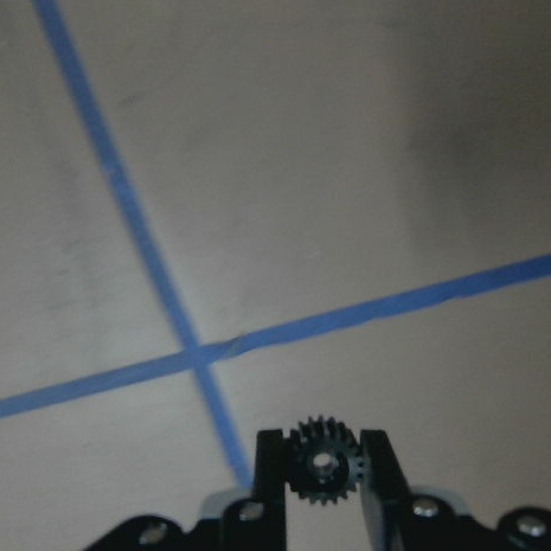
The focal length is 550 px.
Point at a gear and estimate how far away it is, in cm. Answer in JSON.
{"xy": [327, 465], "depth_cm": 14.0}
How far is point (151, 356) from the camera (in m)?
0.269
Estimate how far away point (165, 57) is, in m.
0.229
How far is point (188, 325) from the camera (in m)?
0.262
